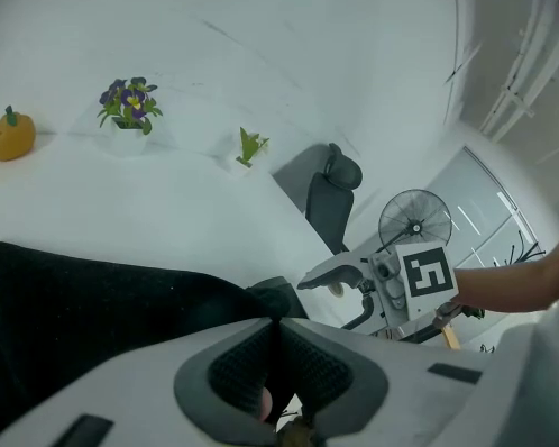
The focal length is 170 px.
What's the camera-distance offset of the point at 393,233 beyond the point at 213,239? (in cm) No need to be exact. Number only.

150

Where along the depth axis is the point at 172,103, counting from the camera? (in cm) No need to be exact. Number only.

32

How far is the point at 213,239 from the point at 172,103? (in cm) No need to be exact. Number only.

35

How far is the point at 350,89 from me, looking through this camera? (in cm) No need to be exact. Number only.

55

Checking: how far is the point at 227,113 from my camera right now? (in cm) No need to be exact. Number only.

42

